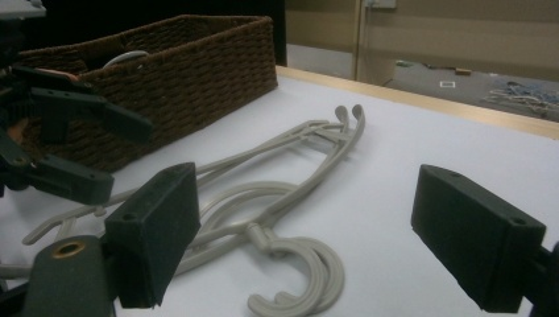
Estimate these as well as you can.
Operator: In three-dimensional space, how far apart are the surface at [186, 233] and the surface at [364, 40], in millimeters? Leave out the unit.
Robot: 1723
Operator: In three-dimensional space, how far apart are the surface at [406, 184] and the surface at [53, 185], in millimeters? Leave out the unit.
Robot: 298
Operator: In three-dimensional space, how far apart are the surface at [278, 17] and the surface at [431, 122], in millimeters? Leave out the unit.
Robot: 996
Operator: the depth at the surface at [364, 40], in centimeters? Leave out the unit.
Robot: 158.9
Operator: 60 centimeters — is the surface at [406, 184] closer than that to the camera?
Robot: yes
